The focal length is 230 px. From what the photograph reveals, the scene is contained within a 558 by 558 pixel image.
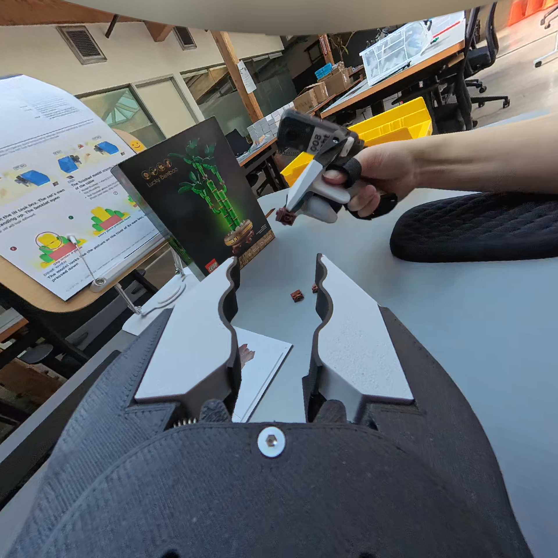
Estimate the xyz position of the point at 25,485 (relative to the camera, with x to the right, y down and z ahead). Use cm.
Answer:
(-33.1, 27.0, 30.6)

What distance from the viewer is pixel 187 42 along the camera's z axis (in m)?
4.640

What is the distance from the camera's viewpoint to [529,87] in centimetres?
245.2

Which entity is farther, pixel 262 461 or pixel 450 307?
pixel 450 307

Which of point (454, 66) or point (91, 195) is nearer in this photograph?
point (91, 195)

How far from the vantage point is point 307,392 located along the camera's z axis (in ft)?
0.754

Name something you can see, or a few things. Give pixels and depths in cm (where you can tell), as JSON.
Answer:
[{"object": "yellow bin", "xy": [389, 126]}, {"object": "instruction sheet", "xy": [51, 187], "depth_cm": 38.4}]

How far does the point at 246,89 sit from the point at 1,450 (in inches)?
198.71

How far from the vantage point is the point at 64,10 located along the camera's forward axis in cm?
317.1

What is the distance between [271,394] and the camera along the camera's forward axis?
248 millimetres

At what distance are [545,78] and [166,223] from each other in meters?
4.125

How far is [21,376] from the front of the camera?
1.900 meters

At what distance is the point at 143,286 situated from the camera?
1299 millimetres

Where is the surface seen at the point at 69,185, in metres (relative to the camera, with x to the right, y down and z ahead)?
(-0.358, -0.160, 0.400)

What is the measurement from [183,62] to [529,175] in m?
6.360

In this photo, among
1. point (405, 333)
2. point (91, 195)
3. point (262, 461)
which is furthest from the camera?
point (91, 195)

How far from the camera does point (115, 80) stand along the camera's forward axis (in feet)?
12.058

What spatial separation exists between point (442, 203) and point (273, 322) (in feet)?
0.965
